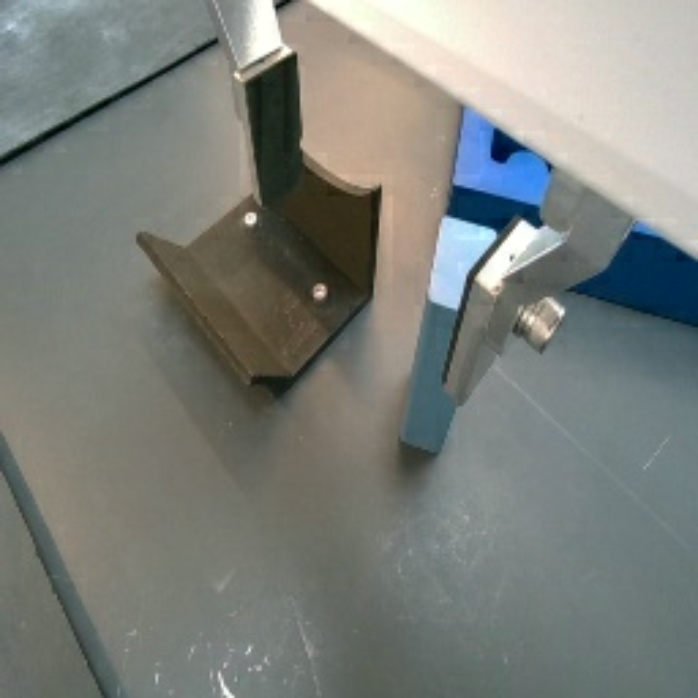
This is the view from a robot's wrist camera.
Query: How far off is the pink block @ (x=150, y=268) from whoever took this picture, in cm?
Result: I don't see any pink block in this image.
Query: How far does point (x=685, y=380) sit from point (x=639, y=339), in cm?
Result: around 3.2 cm
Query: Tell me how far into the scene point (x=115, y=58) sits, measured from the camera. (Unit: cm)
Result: around 40.0 cm
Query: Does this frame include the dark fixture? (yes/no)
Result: yes
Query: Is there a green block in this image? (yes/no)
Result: no
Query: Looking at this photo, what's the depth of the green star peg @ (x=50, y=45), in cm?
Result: I don't see the green star peg anywhere in the frame.
